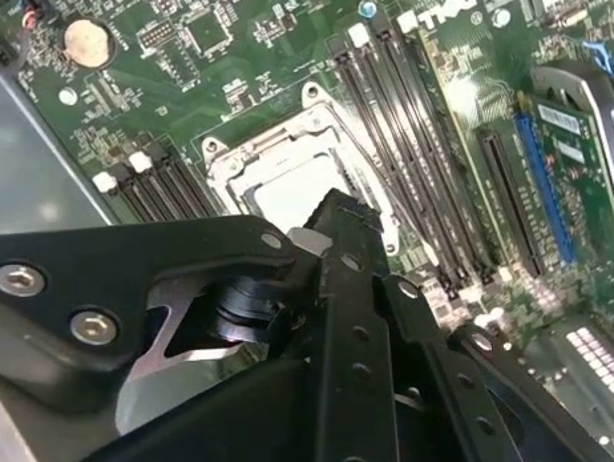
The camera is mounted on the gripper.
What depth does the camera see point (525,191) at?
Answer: Maybe 0.28 m.
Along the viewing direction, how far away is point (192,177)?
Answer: Close to 0.27 m.
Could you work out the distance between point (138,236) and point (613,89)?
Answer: Around 0.19 m.
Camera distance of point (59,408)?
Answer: It's roughly 0.07 m from the lens.
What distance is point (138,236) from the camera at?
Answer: About 0.09 m from the camera.
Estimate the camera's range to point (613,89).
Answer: 0.20 m, roughly.
